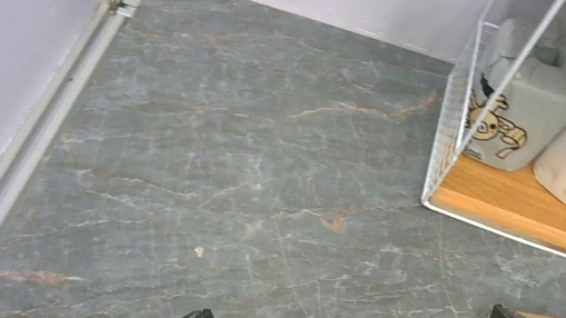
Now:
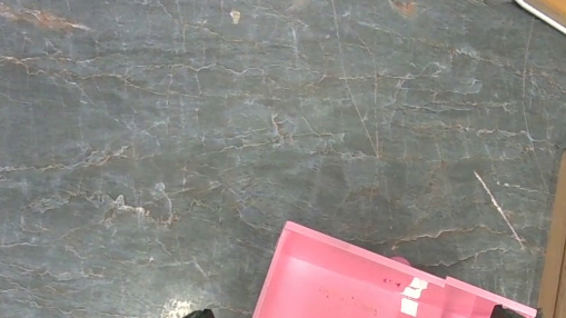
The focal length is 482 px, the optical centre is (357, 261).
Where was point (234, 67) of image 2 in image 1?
[200, 291]
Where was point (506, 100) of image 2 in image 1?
[429, 283]
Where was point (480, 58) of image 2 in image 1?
[402, 252]
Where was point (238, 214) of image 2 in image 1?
out of view
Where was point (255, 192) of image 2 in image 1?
out of view
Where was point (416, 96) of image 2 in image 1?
[352, 291]
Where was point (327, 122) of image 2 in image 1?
out of view
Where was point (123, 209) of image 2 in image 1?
out of view
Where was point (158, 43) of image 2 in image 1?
[137, 282]
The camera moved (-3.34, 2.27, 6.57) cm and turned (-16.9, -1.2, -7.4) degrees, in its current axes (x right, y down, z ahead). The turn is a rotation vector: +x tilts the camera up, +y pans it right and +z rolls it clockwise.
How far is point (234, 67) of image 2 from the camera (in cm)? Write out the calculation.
In image 1: (200, 291)
Lens distortion: small
Corrected for the turn = (200, 291) rotated by (16.9, 1.2, 7.4) degrees = (213, 127)
Disparity in y = 127 − 67 = 60 px
Pixels from centre = 127 − 261 = -134 px
Depth = (focal length × move down − pixels from centre × move ahead) ÷ disparity = (482 × 2.27 − (-134) × 6.57) ÷ 60 = (1094.14 − (-880.38)) ÷ 60 = 1974.52 ÷ 60 = 32.9 cm
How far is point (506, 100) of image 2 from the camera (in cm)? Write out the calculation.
In image 1: (429, 283)
Lens distortion: small
Corrected for the turn = (429, 283) rotated by (16.9, 1.2, 7.4) degrees = (447, 149)
Disparity in x = 447 − 506 = -59 px
Pixels from centre = 447 − 357 = 90 px
Depth = (focal length × move right − pixels from centre × move ahead) ÷ disparity = (482 × (-3.34) − 90 × 6.57) ÷ (-59) = (-1609.88 − 591.3) ÷ (-59) = -2201.18 ÷ (-59) = 37.3 cm
